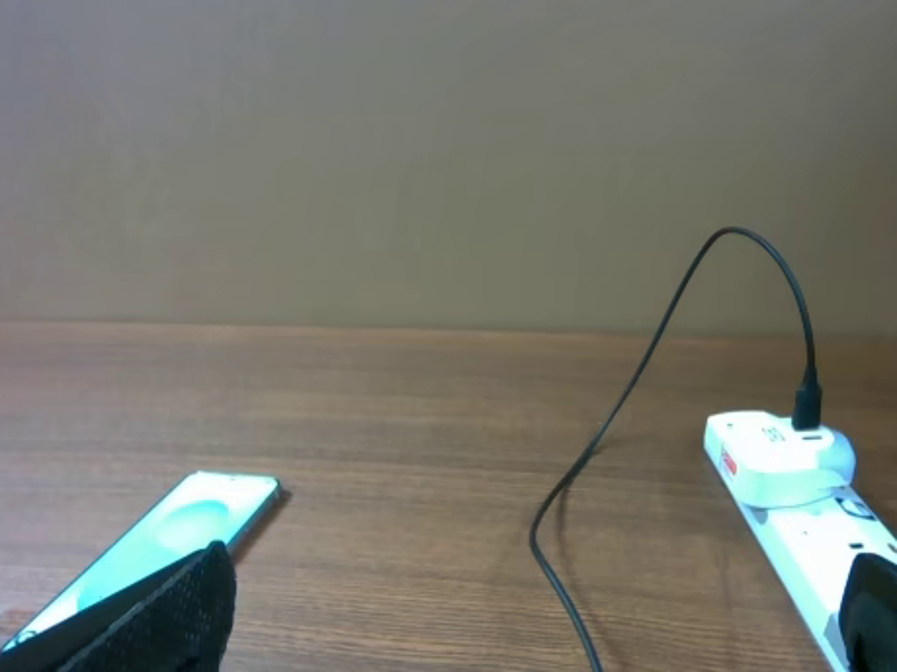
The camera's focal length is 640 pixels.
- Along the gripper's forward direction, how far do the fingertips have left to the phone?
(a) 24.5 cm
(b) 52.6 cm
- a
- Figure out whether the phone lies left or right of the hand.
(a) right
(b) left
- b
